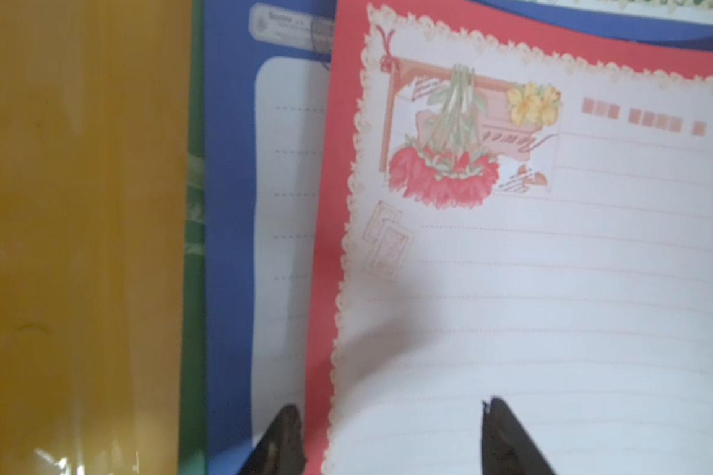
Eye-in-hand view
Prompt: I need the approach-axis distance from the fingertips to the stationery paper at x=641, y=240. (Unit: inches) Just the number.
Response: 1.3

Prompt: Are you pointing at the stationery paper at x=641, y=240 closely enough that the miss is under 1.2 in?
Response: no

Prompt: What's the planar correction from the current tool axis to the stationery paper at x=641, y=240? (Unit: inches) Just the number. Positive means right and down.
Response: 2.7, -0.9

